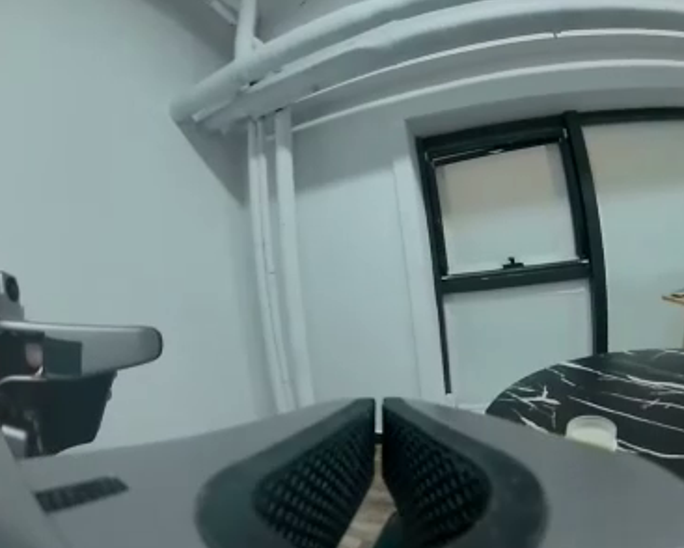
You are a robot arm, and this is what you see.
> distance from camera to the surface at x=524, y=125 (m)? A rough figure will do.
I'd estimate 1.28 m.
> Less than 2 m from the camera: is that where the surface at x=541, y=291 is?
Yes
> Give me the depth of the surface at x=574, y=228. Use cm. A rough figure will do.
Maybe 125 cm.
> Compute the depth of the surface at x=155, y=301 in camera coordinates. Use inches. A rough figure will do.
Estimated at 49 in.
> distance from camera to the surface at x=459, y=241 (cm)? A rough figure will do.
Somewhere near 155 cm.
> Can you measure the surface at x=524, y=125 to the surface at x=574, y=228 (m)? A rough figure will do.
Approximately 0.66 m.
